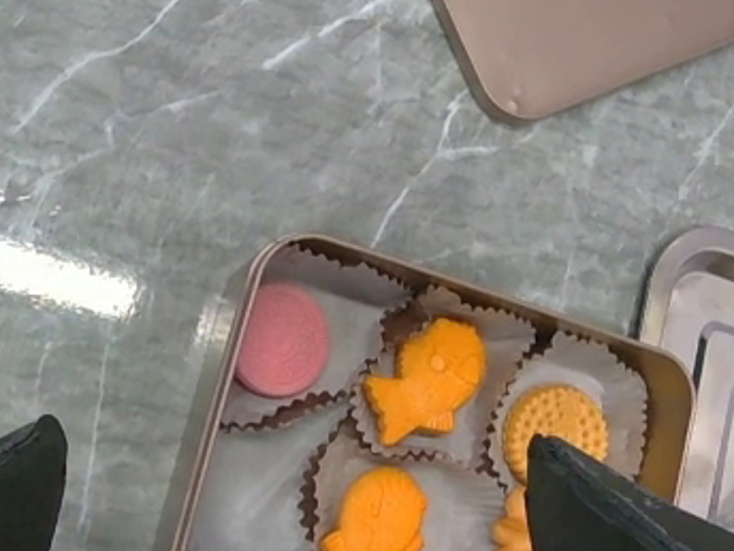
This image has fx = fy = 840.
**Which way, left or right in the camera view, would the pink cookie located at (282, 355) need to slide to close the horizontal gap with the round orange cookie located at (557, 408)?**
right

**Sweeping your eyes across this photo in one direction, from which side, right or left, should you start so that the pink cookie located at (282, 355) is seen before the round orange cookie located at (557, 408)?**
left

